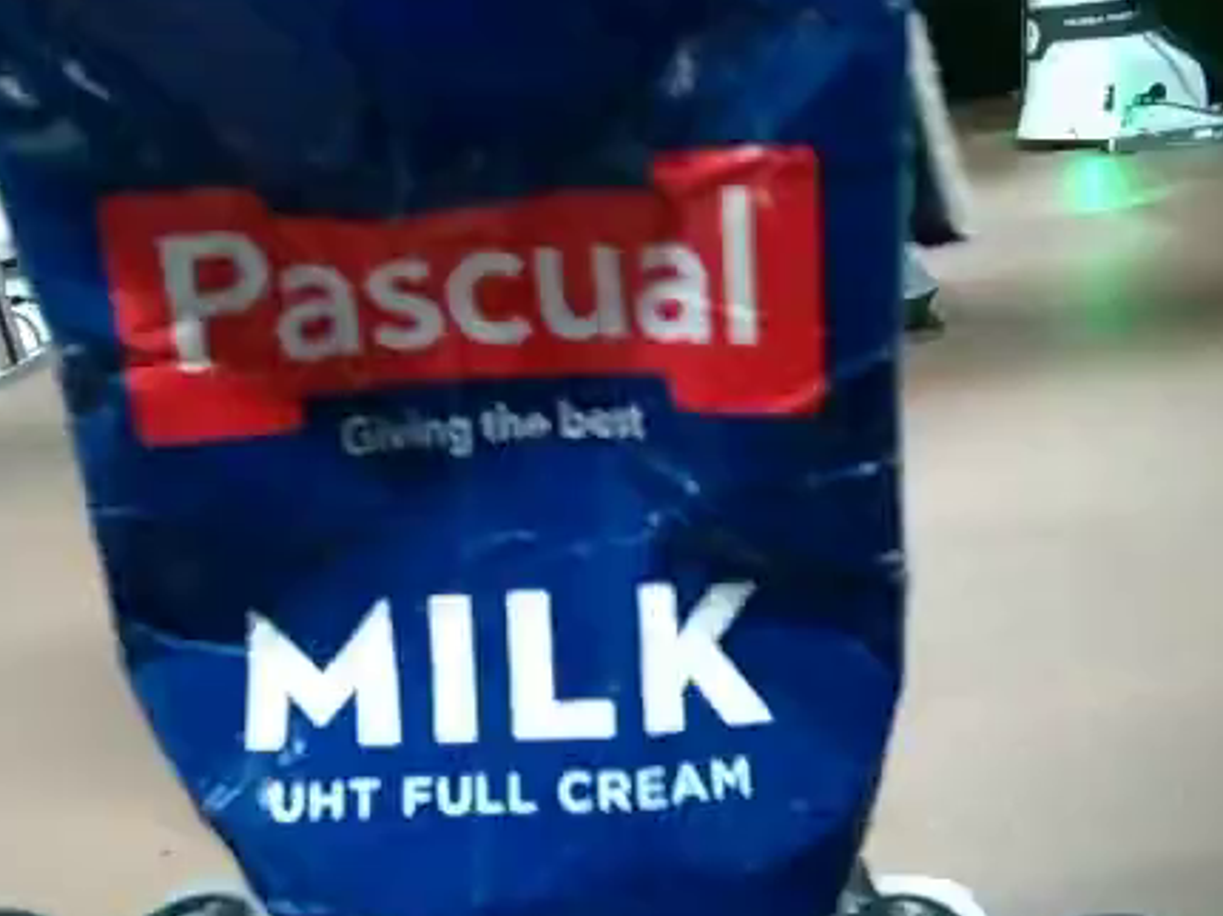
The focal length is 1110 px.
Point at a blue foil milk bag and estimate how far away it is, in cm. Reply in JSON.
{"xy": [447, 152], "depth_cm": 7.4}
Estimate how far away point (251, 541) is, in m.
0.080
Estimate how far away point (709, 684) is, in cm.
8.2
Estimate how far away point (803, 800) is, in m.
0.083
